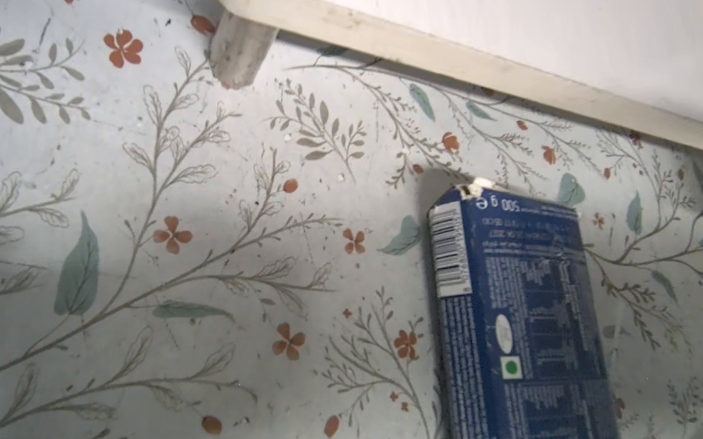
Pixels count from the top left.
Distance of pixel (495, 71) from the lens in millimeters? 187
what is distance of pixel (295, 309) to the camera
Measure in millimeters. 176
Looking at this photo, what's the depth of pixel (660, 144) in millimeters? 361
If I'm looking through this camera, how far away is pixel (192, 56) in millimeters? 182
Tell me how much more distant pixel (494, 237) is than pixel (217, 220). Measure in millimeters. 31
